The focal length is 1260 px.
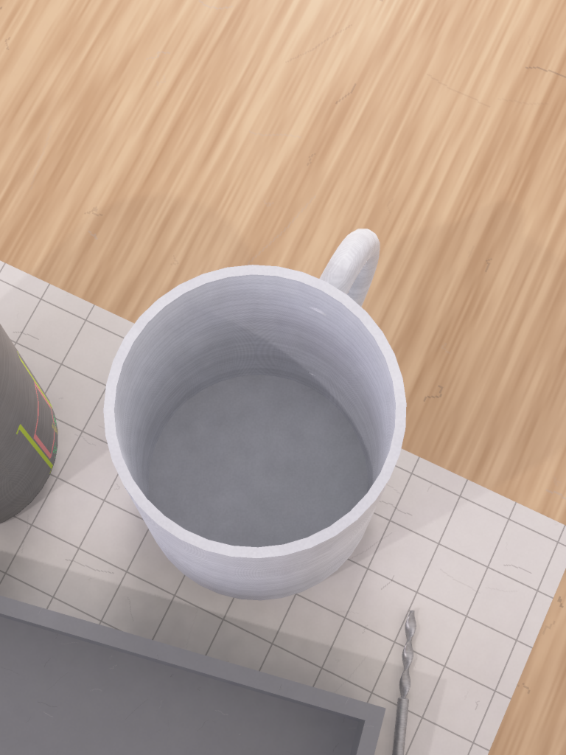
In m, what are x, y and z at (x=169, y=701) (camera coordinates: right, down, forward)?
(-0.039, 0.112, 0.436)

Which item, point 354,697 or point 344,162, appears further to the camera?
point 344,162

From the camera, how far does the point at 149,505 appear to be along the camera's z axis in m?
0.347

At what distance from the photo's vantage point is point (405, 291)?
48.2cm

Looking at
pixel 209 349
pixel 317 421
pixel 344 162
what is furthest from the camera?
pixel 344 162

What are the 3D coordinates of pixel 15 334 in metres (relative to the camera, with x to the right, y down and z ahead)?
(-0.101, -0.016, 0.475)

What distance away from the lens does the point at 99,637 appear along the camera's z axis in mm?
410

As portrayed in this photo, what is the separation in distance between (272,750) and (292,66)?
0.264 metres

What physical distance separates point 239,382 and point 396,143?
0.117 m

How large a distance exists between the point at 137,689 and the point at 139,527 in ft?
0.187

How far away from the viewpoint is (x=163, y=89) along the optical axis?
0.504 m

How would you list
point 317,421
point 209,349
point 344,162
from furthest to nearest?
point 344,162 > point 317,421 > point 209,349

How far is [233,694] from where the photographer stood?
0.436 m

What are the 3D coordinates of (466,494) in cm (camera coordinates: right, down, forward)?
(6.7, 4.3, 46.0)

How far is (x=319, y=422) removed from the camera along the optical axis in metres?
0.463

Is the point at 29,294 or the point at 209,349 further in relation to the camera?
the point at 29,294

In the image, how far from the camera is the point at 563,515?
0.459m

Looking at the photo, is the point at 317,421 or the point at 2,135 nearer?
the point at 317,421

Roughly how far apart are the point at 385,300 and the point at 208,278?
5.12 inches

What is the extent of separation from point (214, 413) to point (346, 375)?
0.212 feet

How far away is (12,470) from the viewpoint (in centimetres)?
41.1

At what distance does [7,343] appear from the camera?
37.8 cm

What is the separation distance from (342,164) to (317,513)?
0.460 feet
